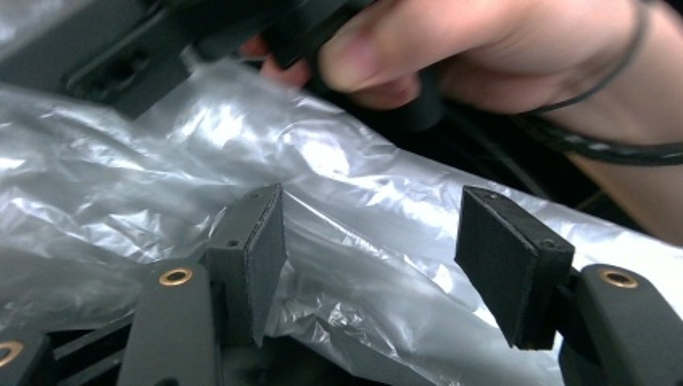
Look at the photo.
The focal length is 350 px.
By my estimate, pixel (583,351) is 6.3 cm from the camera.
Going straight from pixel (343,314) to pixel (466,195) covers 8.1 cm.
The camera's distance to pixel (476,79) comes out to 14.3 cm.
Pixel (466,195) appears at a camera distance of 9.8 cm.
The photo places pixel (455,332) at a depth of 14.5 cm.
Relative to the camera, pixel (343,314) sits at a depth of 15.1 cm.
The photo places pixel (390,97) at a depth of 13.5 cm.
